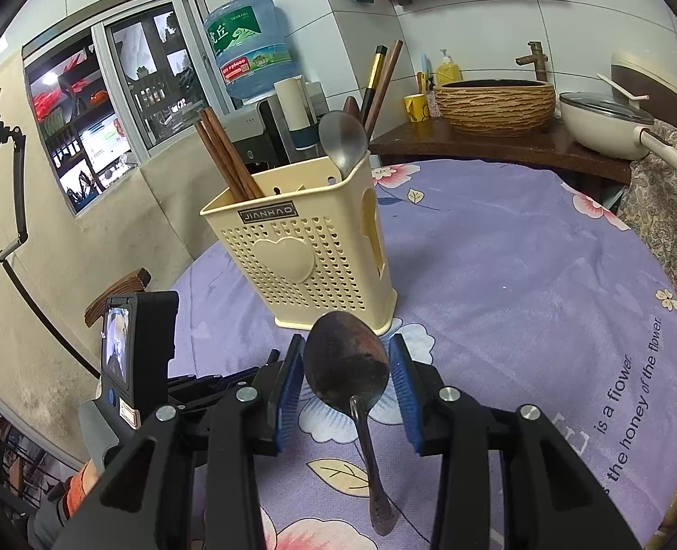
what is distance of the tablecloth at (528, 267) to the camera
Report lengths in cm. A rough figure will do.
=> Its depth is about 25 centimetres.
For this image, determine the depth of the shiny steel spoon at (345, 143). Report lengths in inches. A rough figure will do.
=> Roughly 7 inches.
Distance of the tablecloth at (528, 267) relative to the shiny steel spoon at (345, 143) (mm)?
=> Somewhere around 230 millimetres.
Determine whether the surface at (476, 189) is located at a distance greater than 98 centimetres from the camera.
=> Nope.
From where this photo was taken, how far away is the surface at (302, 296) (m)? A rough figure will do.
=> Looks like 0.26 metres.
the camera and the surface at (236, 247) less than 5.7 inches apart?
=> Nope.
